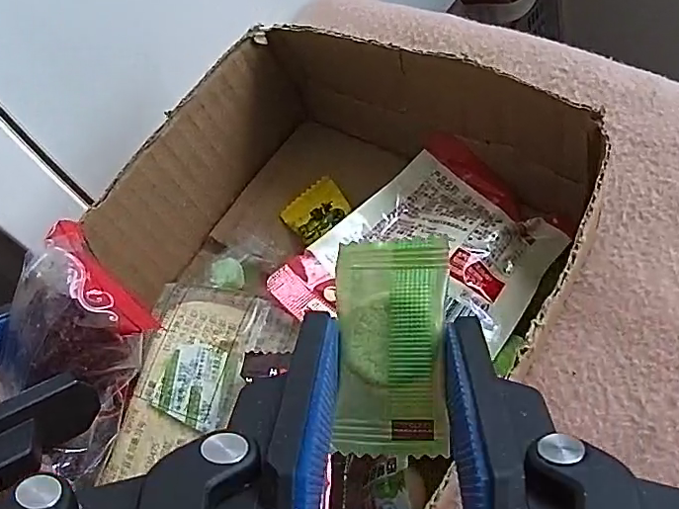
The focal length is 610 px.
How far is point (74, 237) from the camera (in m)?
0.159
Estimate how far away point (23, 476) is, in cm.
11.2
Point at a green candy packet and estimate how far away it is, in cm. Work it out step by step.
Location: (388, 283)
Opposite edges: (389, 241), (389, 454)
Size in the image = 454 - 241 = 213 px
Actual size ≈ 4.5 cm
Depth = focal length * actual size / size in the image = 610 * 4.5 / 213 = 12.9 cm
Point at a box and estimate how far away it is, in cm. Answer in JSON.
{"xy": [300, 104], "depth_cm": 29.8}
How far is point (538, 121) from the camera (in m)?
0.212
